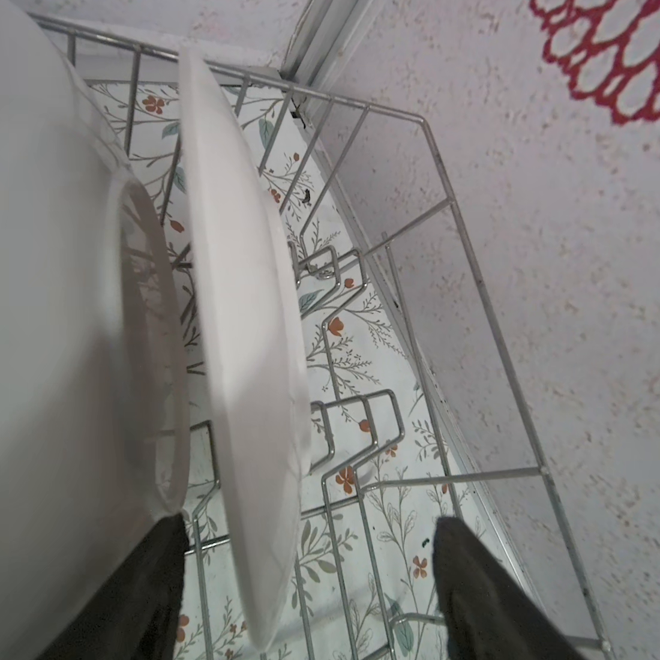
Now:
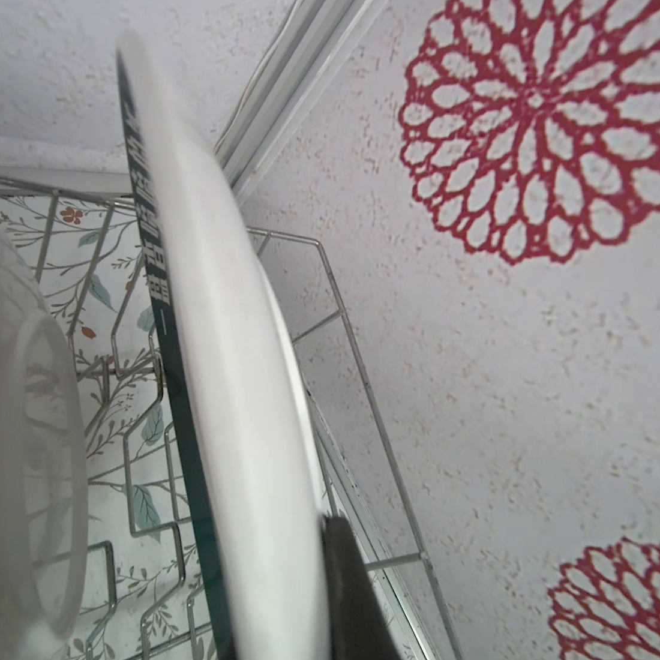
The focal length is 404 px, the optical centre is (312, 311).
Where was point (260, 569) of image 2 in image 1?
moved
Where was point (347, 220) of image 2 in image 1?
[452, 100]
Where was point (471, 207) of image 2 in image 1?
[629, 61]
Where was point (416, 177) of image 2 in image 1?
[550, 29]
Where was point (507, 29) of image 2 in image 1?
out of view
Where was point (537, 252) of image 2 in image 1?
out of view
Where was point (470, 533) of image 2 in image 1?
[578, 456]
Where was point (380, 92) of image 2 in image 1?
out of view
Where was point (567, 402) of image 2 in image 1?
out of view
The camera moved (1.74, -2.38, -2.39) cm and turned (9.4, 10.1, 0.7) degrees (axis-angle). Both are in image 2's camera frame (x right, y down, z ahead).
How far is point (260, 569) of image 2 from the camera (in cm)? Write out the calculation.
In image 1: it moved, so can't triangulate
Estimated depth ≈ 6.7 cm
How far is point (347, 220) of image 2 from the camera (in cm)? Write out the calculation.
In image 1: (452, 100)
Lens distortion: small, but non-square pixels can throw off triangulation
Estimated depth ≈ 39.5 cm
